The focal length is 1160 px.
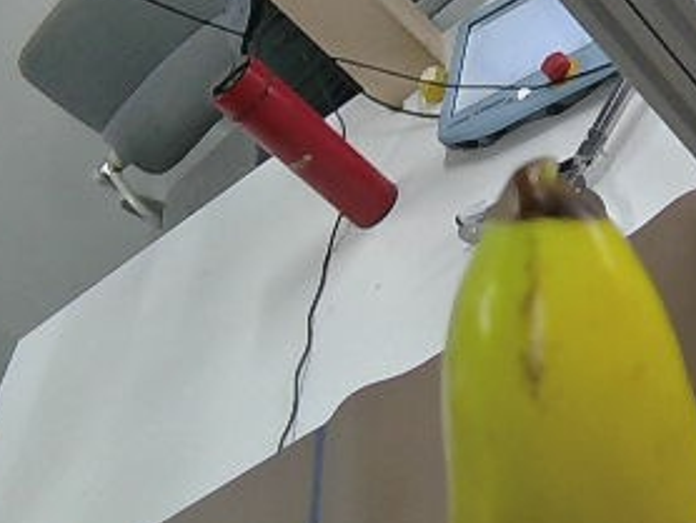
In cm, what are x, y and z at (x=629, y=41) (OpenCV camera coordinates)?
(15.9, -12.5, 63.9)

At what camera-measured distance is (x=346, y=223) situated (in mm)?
1320

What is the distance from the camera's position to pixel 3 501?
151.1 centimetres

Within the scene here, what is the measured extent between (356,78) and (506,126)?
29.2cm

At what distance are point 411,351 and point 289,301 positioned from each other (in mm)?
266

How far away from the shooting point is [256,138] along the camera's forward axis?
121.3 centimetres

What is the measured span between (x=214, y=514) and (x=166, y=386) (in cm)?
45.0

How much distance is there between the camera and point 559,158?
1.084m

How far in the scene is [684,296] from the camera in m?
0.703

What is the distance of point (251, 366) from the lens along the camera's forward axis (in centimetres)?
127.6

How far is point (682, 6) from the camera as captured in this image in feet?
2.048

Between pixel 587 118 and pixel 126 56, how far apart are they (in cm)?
176.3

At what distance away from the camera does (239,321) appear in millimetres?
1363

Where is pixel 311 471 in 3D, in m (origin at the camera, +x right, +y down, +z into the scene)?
(-0.025, 0.155, 0.891)

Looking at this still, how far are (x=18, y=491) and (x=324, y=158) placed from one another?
59.7 cm

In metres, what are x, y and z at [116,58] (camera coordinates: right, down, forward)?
(-0.513, -0.456, 2.668)

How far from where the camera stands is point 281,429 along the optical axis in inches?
45.49
